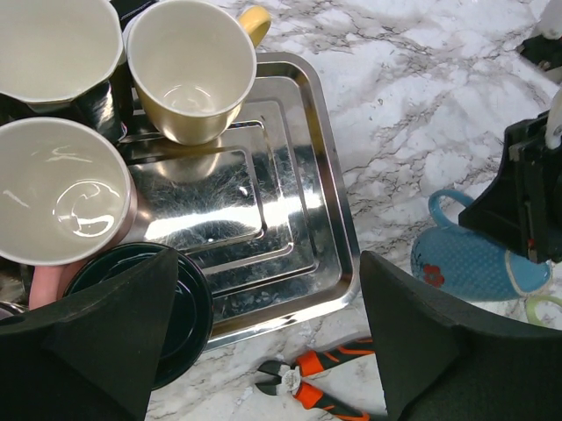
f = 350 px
In this image, the depth of pixel (538, 322) is roughly 42.1 centimeters.
From the tray at (334, 219) to pixel (68, 390) it is 29.2 centimeters.
In camera coordinates, the tray at (334, 219) has a depth of 34.7 centimeters.
Between pixel (68, 390) and pixel (521, 346), the greater distance from the camera belongs to pixel (68, 390).
From where the picture was taken, pixel (374, 63) is about 38.7 centimeters away.
The camera sees pixel (466, 69) at a depth of 43.0 centimeters.
